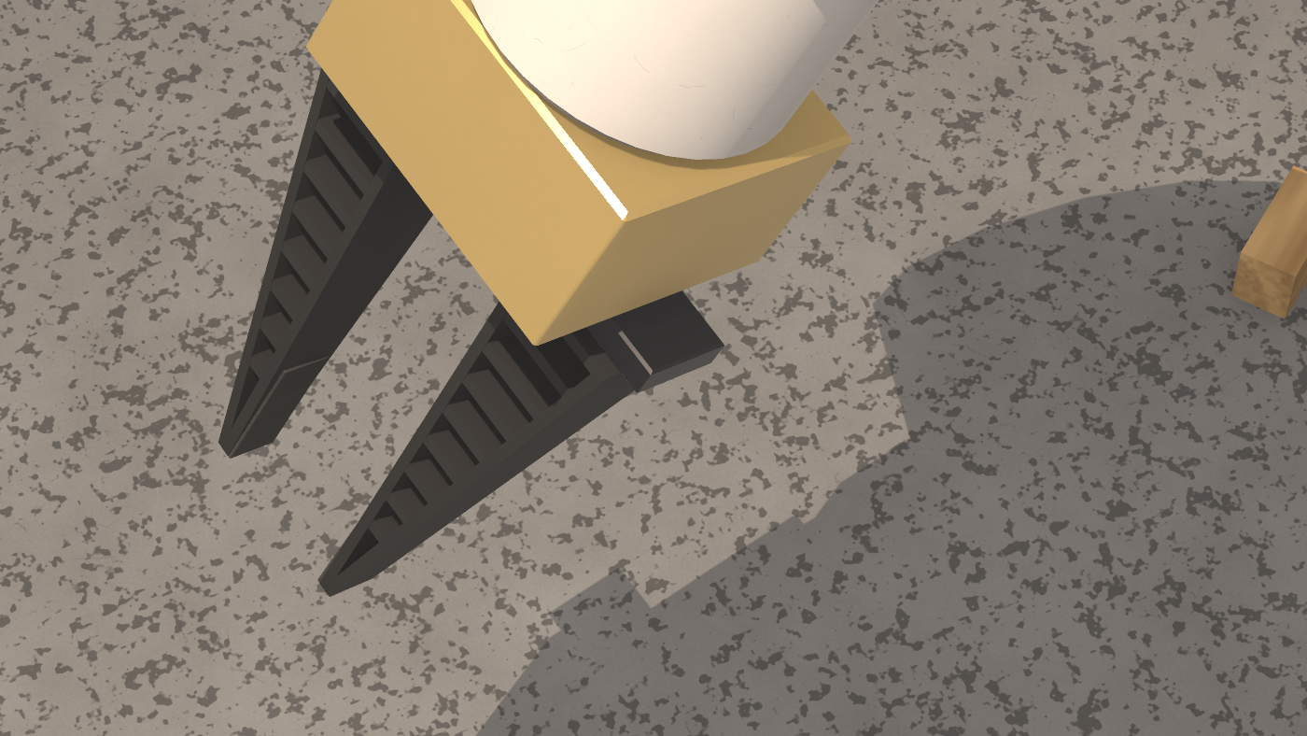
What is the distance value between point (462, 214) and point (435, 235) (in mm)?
561

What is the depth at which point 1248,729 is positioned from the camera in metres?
0.99

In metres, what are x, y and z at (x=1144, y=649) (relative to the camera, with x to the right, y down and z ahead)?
(0.148, 0.085, 1.002)

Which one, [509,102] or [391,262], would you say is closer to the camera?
[509,102]

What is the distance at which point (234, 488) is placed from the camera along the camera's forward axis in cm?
103.9

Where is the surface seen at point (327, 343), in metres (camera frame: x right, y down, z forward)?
(-0.061, -0.005, 0.615)

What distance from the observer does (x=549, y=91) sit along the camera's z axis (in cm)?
51.1

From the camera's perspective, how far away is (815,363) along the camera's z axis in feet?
3.48

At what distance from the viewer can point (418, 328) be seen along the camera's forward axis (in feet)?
3.52

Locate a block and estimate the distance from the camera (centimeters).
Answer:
[1277, 251], 105.5 centimeters

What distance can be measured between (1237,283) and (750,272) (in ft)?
0.52

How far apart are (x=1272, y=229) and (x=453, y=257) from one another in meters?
0.27

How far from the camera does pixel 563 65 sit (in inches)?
19.98

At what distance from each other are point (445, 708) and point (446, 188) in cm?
47.9

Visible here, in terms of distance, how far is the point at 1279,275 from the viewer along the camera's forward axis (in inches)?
41.45

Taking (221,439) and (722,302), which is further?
(722,302)

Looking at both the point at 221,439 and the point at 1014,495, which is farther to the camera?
the point at 1014,495

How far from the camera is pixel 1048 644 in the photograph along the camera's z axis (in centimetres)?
100.3
